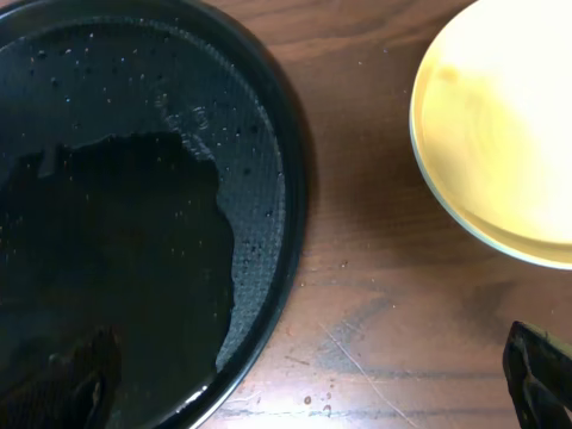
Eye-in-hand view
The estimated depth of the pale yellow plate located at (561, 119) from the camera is 246 mm.
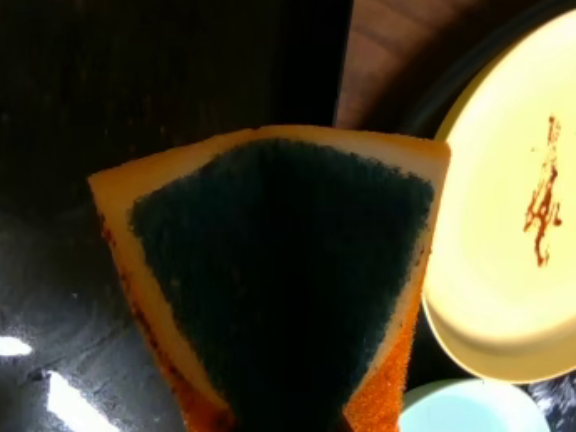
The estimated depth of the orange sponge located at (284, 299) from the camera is 80 mm.
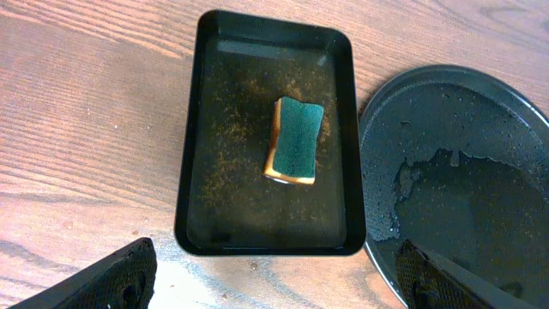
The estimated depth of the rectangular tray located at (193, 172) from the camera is 295 mm.
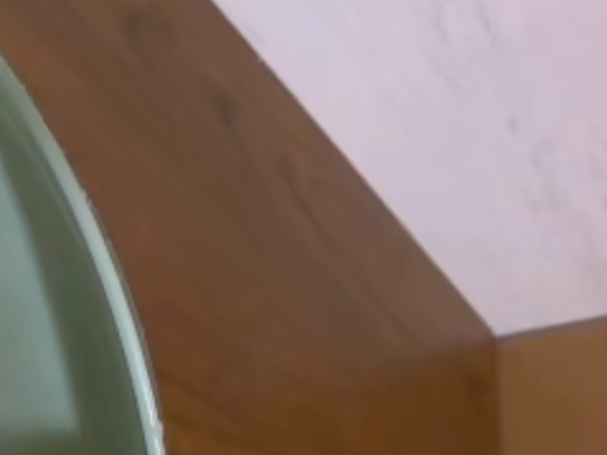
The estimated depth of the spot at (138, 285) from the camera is 445 mm.
